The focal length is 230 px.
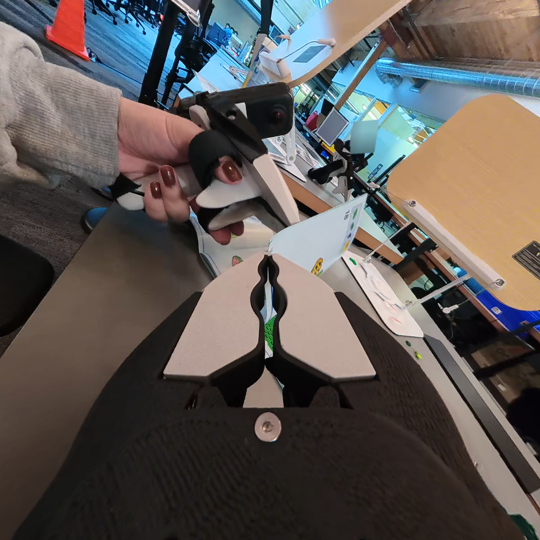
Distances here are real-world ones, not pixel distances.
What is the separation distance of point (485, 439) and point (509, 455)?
0.062 metres

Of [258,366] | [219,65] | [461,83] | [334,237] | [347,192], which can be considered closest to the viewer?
[258,366]

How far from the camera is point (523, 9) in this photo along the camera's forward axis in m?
2.685

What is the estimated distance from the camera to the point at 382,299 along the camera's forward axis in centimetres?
47.0

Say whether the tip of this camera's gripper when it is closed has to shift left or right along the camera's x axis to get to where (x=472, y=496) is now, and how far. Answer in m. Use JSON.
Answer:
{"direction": "right", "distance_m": 0.039}

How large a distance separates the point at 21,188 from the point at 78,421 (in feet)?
4.308

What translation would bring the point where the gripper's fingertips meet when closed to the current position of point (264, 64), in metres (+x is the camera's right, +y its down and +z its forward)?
(-0.011, -0.433, 0.342)

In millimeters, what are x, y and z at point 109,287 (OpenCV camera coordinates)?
(-112, 13, 159)

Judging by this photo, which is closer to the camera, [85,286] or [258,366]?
[258,366]

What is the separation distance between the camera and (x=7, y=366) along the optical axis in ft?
0.349

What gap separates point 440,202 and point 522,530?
0.435 metres

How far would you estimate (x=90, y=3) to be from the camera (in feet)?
11.380

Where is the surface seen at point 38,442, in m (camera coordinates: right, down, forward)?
(-0.100, 0.074, 0.098)

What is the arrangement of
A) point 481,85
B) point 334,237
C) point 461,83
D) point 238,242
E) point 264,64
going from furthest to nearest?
1. point 461,83
2. point 481,85
3. point 264,64
4. point 238,242
5. point 334,237

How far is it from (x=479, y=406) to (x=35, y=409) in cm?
61.7

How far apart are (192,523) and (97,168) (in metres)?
0.204

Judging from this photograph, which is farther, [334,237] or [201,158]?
[334,237]

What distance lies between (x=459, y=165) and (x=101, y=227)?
1.809ft

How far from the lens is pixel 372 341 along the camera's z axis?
7.4 cm

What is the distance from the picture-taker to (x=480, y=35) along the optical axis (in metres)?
3.691

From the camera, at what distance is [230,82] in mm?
1073

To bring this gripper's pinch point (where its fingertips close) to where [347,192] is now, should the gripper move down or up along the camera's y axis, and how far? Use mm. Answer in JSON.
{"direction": "up", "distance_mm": 229}

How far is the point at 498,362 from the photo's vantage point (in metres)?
1.499

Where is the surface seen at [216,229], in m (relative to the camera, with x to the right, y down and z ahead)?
(-0.045, -0.034, 0.191)

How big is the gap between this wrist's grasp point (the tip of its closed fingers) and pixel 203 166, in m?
0.079

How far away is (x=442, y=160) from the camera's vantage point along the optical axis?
418 millimetres

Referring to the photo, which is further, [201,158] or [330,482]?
[201,158]
